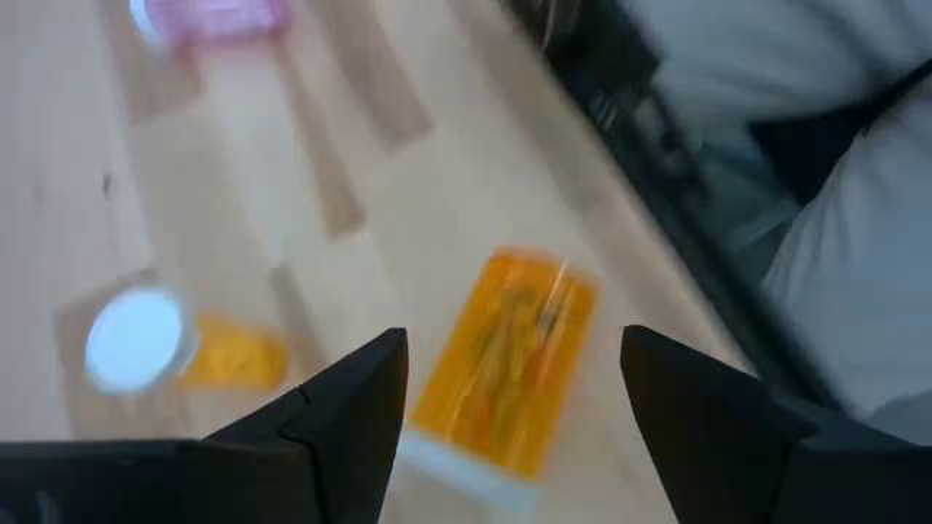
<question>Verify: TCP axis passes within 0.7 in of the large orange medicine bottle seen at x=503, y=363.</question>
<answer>no</answer>
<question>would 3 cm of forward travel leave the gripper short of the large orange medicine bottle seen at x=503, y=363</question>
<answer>yes</answer>
